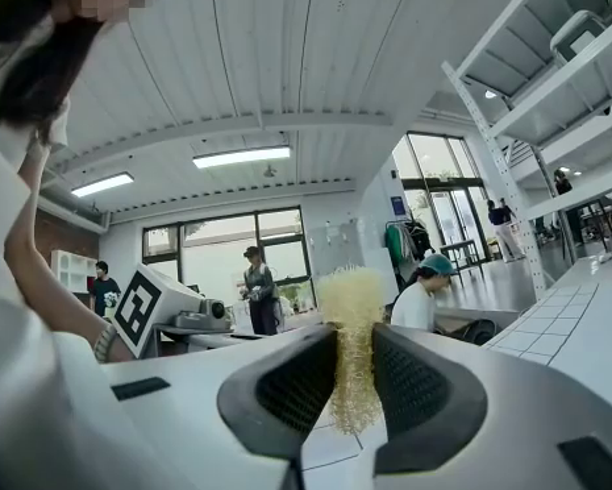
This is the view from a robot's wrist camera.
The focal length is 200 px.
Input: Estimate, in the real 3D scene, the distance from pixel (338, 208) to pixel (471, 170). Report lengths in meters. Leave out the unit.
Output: 4.70
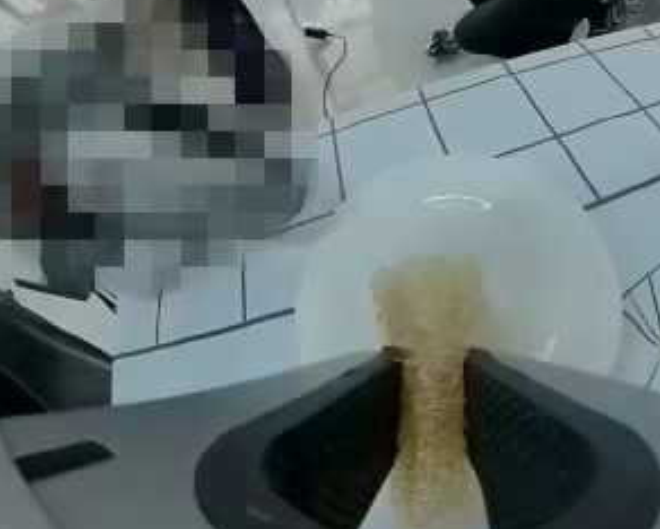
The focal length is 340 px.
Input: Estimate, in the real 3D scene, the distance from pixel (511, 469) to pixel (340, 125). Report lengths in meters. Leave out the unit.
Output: 0.22
